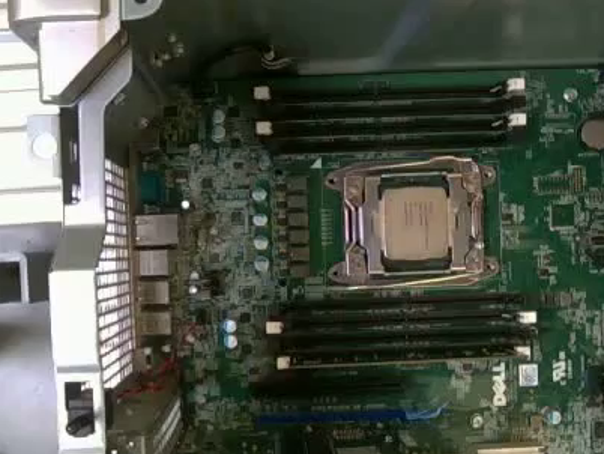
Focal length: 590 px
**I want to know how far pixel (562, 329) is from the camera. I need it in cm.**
Approximately 36.3 cm

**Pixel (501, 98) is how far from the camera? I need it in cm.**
Approximately 36.2 cm

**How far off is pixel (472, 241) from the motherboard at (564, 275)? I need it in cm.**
Approximately 6.0 cm

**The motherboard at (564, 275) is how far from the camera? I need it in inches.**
Approximately 14.3 in

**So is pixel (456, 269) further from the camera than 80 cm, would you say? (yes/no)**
No

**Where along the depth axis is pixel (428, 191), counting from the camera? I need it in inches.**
Approximately 14.1 in

